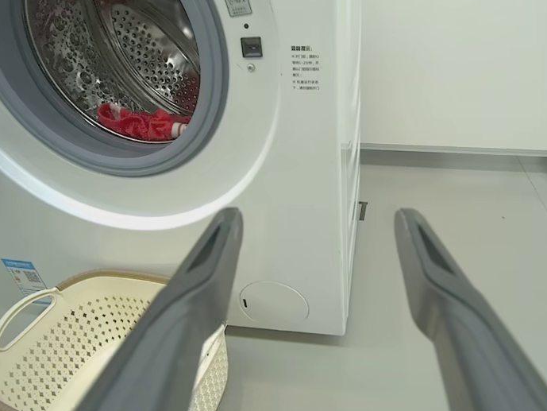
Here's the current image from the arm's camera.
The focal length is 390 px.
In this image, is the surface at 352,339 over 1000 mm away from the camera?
no
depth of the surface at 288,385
55.3 cm
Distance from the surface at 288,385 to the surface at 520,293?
42.7 cm
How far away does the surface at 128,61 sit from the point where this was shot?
75.9 cm
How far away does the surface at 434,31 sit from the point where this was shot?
79.9 cm
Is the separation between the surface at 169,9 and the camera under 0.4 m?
no
